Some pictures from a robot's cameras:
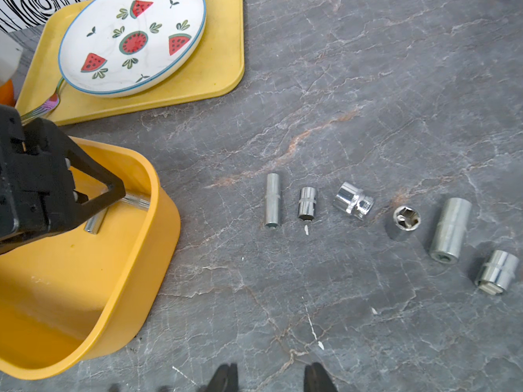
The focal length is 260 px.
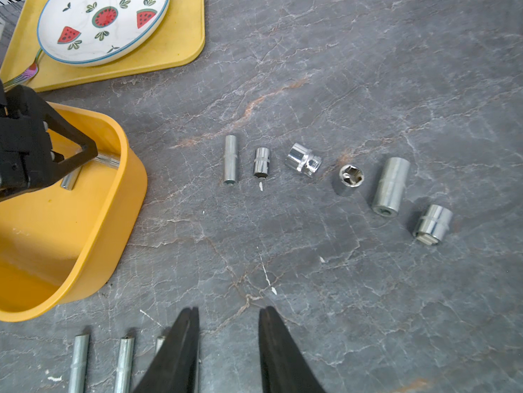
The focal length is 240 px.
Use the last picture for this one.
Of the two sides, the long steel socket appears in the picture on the right.
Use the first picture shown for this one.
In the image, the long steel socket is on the right.
